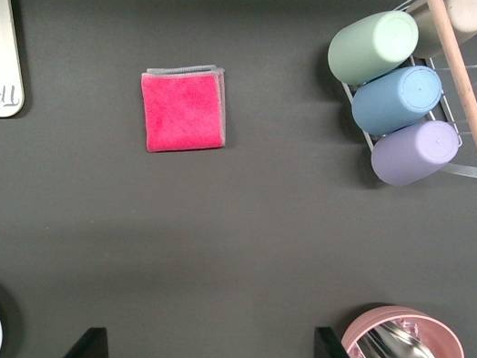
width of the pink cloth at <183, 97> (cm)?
about 12.0 cm
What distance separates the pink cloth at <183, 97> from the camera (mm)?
about 527 mm
